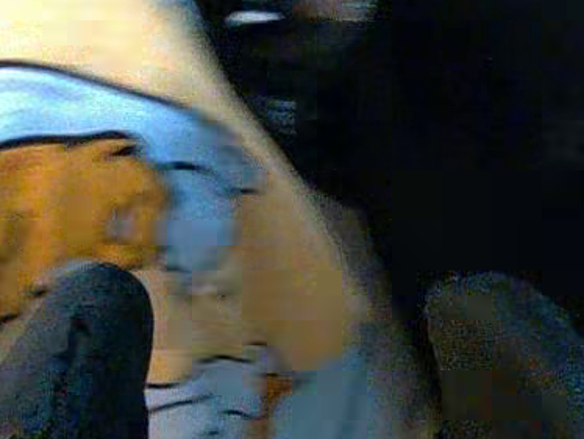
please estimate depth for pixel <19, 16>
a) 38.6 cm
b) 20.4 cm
a
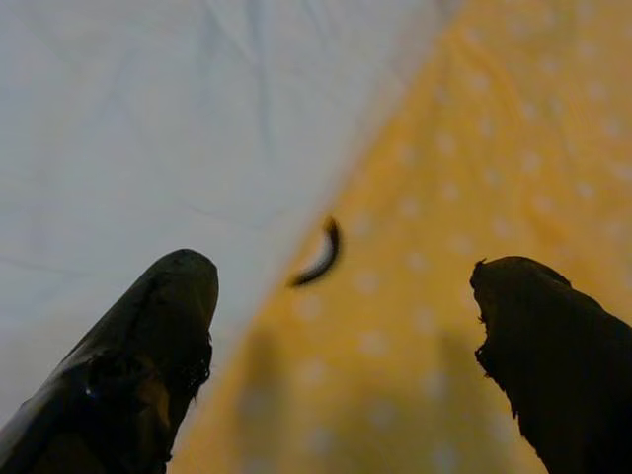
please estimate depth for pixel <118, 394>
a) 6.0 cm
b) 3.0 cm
a
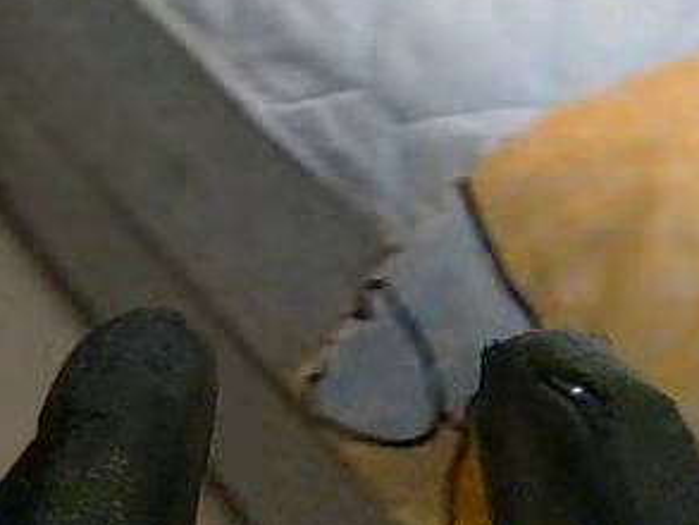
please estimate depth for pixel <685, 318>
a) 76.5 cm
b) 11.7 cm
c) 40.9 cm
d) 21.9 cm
c
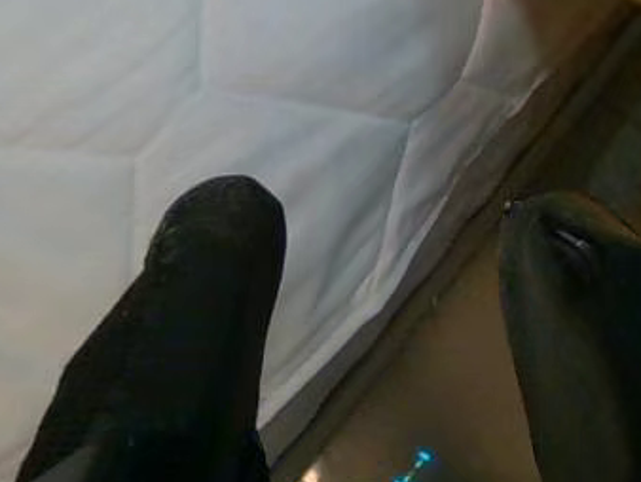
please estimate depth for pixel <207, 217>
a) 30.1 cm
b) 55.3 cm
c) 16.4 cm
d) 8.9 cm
d
